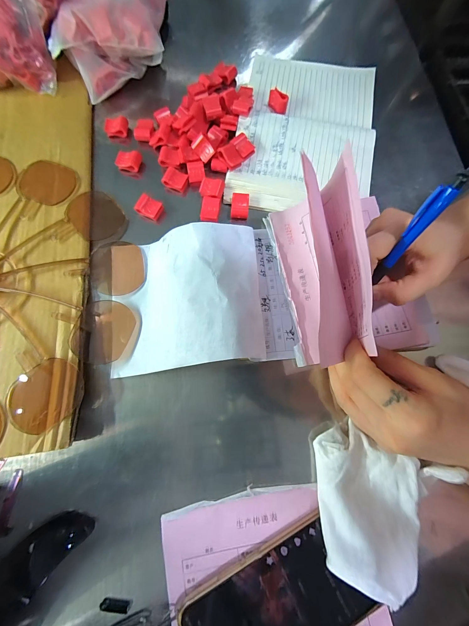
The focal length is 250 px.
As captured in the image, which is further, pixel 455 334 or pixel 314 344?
pixel 455 334

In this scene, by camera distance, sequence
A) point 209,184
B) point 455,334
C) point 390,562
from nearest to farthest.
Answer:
point 390,562, point 209,184, point 455,334

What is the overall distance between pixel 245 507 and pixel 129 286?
0.242m

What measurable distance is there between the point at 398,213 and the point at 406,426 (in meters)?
0.178

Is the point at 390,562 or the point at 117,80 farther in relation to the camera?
the point at 117,80

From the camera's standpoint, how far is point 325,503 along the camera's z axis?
0.208 m

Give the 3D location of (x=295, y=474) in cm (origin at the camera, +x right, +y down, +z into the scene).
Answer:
(15.1, 39.9, 61.9)

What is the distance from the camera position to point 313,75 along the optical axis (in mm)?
357

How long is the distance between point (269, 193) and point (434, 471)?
310 mm

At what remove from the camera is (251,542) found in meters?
0.214

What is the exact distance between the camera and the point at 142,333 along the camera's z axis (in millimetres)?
254

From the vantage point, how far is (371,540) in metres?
0.194

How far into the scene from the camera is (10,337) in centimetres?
24.2

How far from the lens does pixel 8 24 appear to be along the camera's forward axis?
296 millimetres

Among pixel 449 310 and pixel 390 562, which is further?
pixel 449 310

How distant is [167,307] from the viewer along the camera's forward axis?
0.246 metres

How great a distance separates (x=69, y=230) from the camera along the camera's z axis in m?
0.278

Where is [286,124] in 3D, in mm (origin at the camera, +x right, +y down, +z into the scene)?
(66, -236, 313)

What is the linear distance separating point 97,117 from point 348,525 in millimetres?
523

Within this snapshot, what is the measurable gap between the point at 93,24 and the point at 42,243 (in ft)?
0.855

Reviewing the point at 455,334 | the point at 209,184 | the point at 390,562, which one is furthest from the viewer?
the point at 455,334

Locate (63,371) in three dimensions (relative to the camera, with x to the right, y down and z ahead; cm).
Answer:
(-16.1, 5.5, 23.5)

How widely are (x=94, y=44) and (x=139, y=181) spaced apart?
0.550 feet
